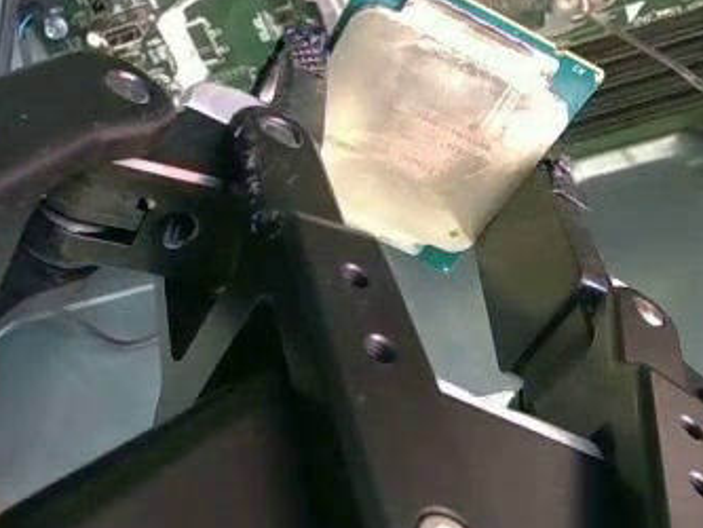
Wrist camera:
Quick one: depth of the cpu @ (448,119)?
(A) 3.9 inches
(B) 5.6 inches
B
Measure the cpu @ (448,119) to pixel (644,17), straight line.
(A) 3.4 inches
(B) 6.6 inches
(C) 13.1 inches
B
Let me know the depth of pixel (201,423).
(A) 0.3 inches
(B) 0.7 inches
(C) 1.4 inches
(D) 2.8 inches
D
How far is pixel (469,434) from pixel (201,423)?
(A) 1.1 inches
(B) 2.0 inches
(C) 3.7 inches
A
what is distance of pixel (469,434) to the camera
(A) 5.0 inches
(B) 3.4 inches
B
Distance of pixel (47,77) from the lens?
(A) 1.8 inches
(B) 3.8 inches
B
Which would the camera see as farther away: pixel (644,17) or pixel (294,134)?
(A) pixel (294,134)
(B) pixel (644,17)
B
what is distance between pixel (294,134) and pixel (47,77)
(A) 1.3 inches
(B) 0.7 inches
A
